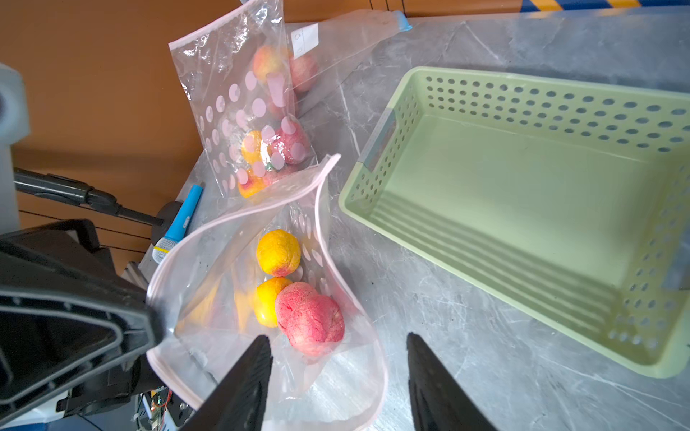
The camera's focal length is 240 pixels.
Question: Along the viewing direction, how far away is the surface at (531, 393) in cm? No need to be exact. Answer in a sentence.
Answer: From where the picture was taken, the surface at (531, 393) is about 24 centimeters away.

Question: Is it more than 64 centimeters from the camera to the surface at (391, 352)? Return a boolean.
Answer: False

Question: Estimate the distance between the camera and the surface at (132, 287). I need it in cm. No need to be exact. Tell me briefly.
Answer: The depth at the surface at (132, 287) is 10 centimeters.

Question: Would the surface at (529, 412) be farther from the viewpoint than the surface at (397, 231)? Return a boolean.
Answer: False

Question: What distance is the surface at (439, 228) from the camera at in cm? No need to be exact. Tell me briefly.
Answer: The depth at the surface at (439, 228) is 32 centimeters.

